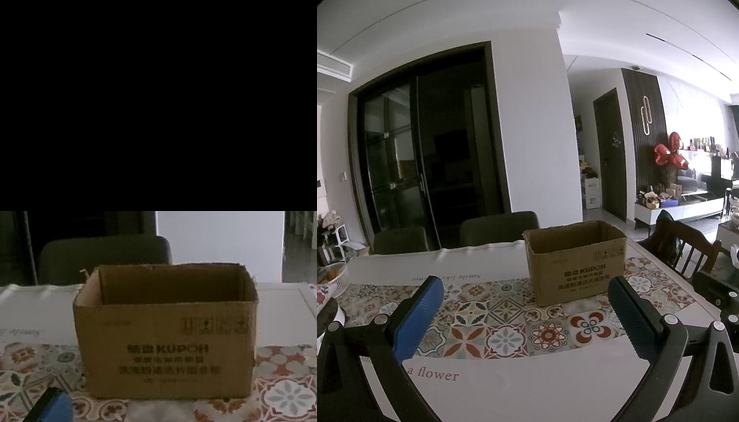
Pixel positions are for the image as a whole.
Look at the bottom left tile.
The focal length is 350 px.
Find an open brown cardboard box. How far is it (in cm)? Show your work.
Position in the image: (166, 334)
Edge pixels: (75, 334), (256, 330)
Size in the image = sqrt((256 - 75)**2 + (334 - 330)**2) = 181 px
Real size ~ 22.7 cm
Distance = focal length * real size / size in the image = 350 * 22.7 / 181 = 43.9 cm
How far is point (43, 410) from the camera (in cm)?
9.4
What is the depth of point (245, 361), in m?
0.44
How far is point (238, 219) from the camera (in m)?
1.58
